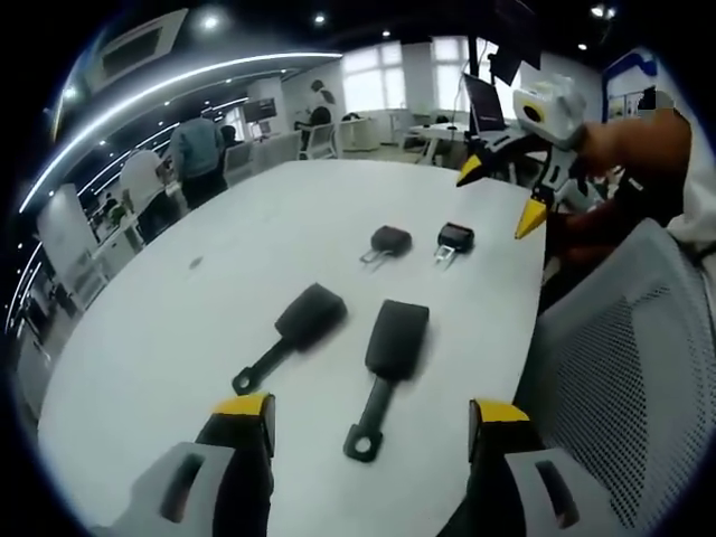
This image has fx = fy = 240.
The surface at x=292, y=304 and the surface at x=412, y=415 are seventeen centimetres apart.
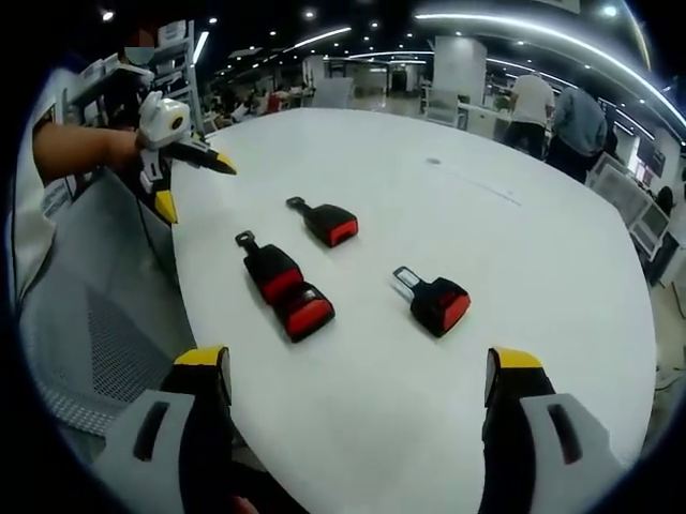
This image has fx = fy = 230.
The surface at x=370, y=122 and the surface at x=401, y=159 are forty-nine centimetres apart.
